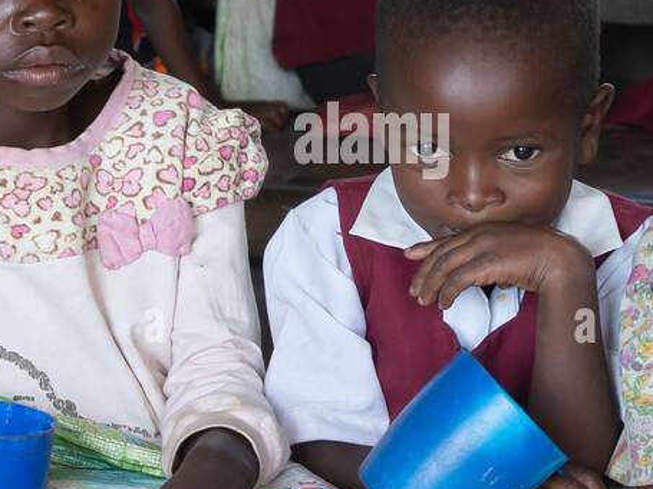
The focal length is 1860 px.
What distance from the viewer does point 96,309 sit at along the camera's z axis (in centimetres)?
207

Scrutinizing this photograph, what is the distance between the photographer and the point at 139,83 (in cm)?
215

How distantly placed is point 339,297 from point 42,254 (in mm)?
330

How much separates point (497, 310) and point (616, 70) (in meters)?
2.18

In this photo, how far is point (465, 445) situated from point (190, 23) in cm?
260

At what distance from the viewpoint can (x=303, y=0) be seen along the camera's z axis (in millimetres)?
3901

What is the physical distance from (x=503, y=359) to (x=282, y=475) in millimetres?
286

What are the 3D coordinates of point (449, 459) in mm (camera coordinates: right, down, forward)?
(116, 201, 1741)

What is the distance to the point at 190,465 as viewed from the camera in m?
1.86

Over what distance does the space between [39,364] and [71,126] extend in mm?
272

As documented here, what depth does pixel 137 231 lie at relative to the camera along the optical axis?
2.07 m

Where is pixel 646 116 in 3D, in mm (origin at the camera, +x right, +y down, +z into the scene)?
(658, -263, 3803)

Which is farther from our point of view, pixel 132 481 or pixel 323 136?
pixel 323 136

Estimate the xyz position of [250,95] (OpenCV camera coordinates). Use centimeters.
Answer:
(-17, -32, 404)

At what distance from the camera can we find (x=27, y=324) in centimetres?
205

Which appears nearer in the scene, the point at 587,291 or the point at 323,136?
the point at 587,291

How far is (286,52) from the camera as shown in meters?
3.94

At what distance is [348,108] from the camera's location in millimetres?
3609

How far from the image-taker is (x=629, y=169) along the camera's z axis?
3.54 meters

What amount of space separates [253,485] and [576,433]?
345mm

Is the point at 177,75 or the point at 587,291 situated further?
the point at 177,75
